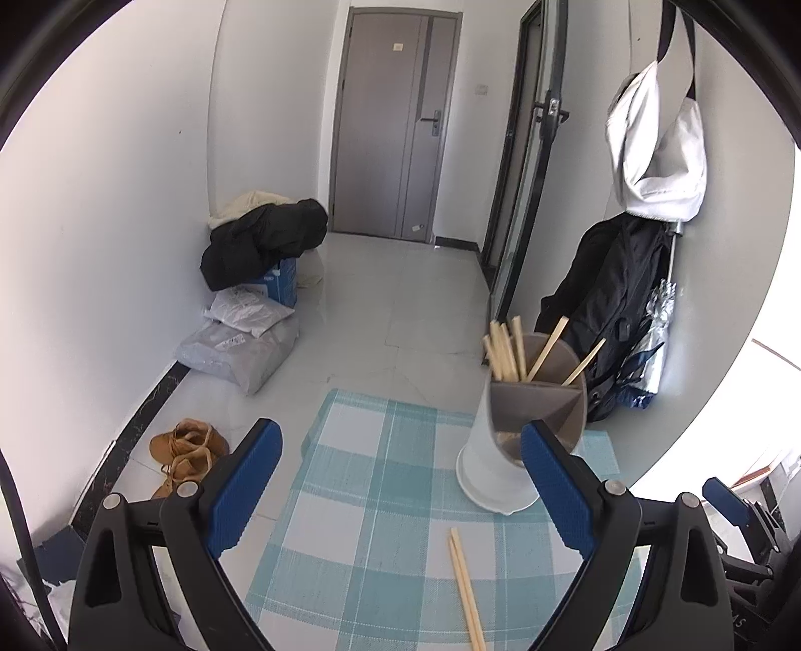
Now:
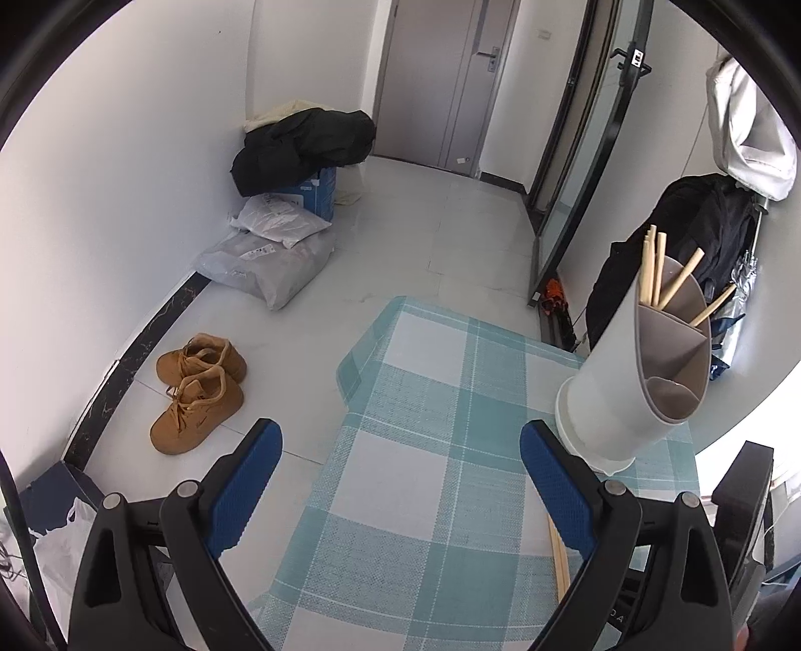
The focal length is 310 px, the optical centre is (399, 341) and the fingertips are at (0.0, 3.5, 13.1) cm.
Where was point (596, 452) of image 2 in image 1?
[489, 497]
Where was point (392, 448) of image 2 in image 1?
[324, 504]
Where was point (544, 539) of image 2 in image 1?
[446, 566]
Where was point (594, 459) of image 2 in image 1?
[489, 502]
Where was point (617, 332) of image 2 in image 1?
[481, 407]
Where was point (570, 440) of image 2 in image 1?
[467, 489]
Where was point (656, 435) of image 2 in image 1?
[525, 483]
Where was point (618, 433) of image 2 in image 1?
[497, 483]
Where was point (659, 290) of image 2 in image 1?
[525, 363]
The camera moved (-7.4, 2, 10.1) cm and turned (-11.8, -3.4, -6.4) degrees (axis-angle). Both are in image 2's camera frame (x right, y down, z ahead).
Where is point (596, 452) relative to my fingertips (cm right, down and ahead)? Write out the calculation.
In image 1: (489, 497)
Lens distortion: too large to triangulate
Estimated depth ~ 22.1 cm
Right of the camera ~ 17.5 cm
Down from the camera ~ 9.8 cm
From the fingertips = (right, down, depth) - fingertips = (17.5, 9.8, 22.1) - (0.0, 3.5, 13.1) = (17.5, 6.3, 9.0) cm
Between the fingers? no
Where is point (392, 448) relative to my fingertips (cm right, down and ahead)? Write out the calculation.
In image 1: (324, 504)
Lens distortion: too large to triangulate
Estimated depth ~ 23.0 cm
Right of the camera ~ -0.5 cm
Down from the camera ~ 8.3 cm
From the fingertips = (right, down, depth) - fingertips = (-0.5, 8.3, 23.0) - (0.0, 3.5, 13.1) = (-0.5, 4.8, 9.9) cm
Between the fingers? no
